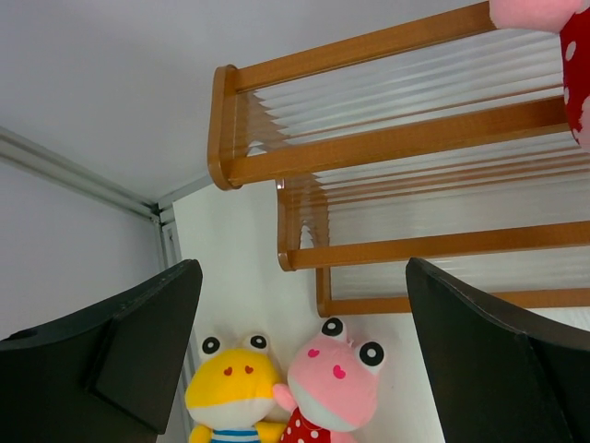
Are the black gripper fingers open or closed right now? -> The gripper fingers are open, with a wide gap between them.
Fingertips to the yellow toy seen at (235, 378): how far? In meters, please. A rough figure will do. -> 0.35 meters
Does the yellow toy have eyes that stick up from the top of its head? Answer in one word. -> Yes
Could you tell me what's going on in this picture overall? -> Two frog-like plush toys, one yellow and one pink, sit side by side near the bottom, between two black gripper fingers. Above them is a tiered rack with brown wooden rails and clear panels, and part of another pink toy with red and white dots shows at the top right. The background is plain and pale.
